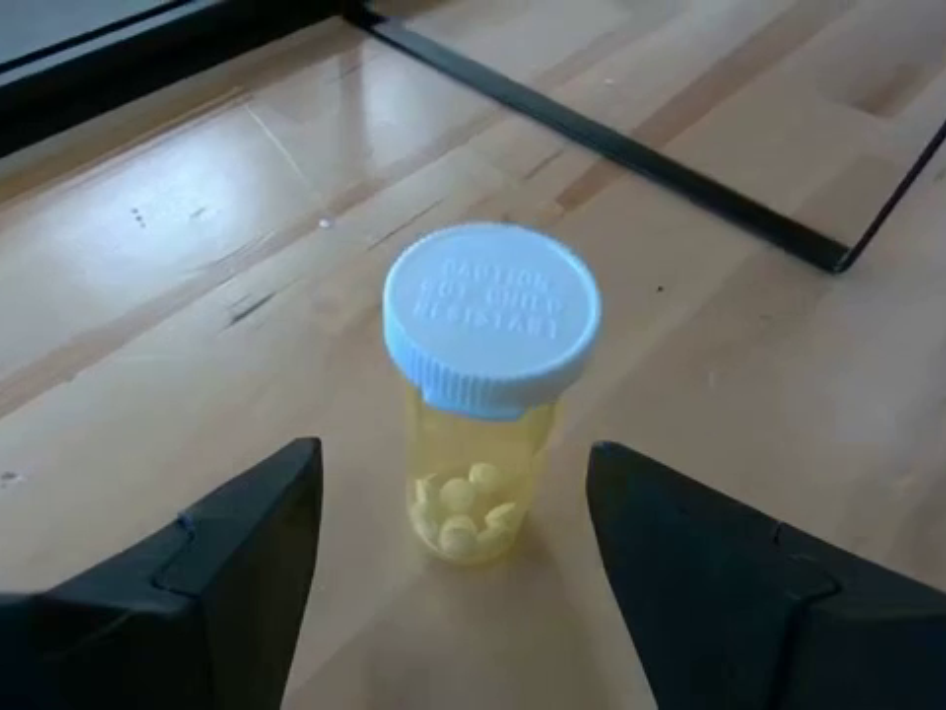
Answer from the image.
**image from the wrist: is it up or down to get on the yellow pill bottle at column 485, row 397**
up

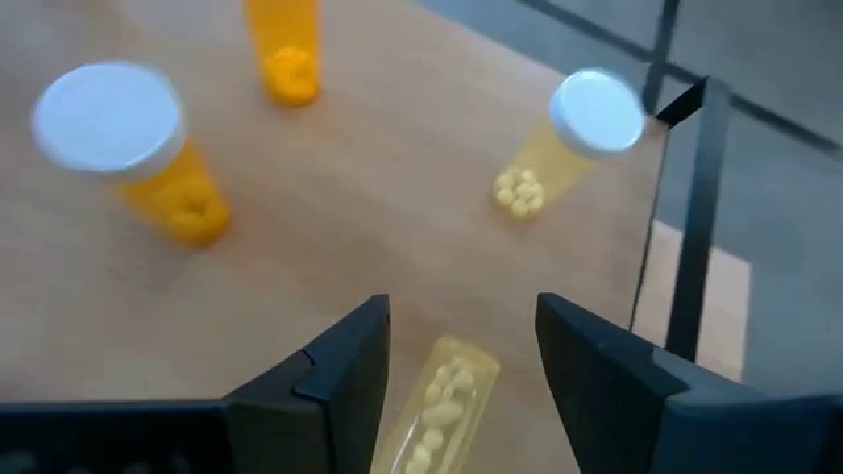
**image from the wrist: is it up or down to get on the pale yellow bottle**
down

